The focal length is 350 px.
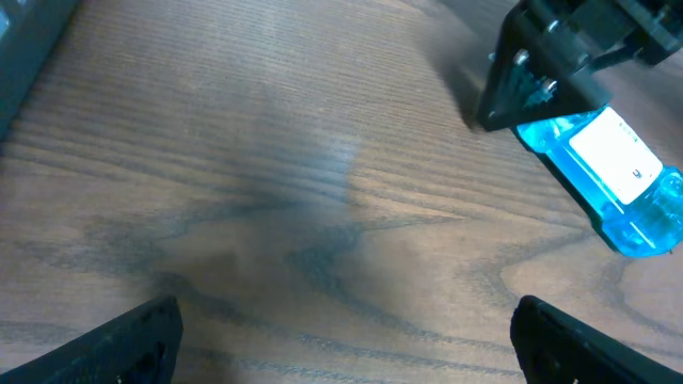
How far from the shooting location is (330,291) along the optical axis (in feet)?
0.600

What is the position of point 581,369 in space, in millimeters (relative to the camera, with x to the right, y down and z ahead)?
(47, 35, 68)

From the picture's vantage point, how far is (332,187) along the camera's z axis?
20.5cm

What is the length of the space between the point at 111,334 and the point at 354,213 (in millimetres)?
142

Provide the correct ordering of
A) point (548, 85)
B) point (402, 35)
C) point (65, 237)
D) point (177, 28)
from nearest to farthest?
point (65, 237) → point (548, 85) → point (177, 28) → point (402, 35)

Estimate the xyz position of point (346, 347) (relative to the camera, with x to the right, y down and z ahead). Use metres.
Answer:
(0.001, 0.078, 0.175)

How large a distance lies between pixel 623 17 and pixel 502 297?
0.158m

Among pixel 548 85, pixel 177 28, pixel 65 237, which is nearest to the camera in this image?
pixel 65 237

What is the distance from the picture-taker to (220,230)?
17.8 centimetres

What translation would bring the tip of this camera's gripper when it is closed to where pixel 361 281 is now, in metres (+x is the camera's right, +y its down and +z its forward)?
(0.010, 0.015, 0.095)

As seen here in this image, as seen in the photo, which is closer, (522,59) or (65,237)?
(65,237)

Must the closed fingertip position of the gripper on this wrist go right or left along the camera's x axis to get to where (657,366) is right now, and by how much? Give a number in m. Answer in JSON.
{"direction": "right", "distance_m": 0.055}

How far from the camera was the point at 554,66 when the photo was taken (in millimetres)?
170

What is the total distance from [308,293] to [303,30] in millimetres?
178

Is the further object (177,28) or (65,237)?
(177,28)

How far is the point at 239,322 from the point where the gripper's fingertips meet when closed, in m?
0.090

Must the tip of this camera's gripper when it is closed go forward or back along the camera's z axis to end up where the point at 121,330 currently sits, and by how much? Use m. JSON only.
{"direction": "back", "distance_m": 0.019}

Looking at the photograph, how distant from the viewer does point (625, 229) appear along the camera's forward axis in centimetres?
23.6

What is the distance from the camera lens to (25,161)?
163mm

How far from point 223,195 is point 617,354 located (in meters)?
0.169

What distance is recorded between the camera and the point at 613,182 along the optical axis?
9.04 inches

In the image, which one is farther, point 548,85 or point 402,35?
point 402,35

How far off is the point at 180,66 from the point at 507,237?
23.1 cm

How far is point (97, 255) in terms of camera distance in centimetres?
15.8

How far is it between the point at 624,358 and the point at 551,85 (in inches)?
6.05

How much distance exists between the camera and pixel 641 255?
23.6 cm

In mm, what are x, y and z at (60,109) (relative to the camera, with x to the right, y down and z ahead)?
(-146, -43, 176)
